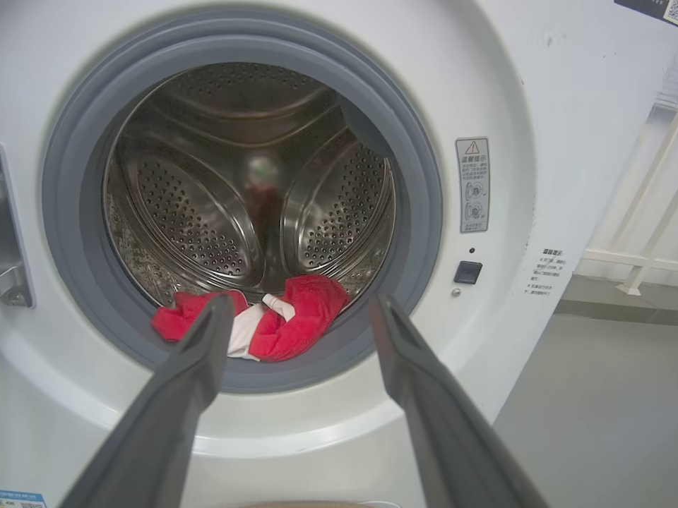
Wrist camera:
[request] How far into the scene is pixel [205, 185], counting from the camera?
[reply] 0.608 m
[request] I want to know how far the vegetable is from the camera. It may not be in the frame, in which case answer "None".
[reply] None
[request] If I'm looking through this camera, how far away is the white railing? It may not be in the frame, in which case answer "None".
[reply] 1.402 m
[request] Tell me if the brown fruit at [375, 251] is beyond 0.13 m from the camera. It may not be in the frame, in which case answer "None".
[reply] None
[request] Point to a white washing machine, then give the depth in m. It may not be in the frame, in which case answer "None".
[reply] [556, 105], 0.269 m
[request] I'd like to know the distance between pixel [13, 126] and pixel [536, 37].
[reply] 0.372 m
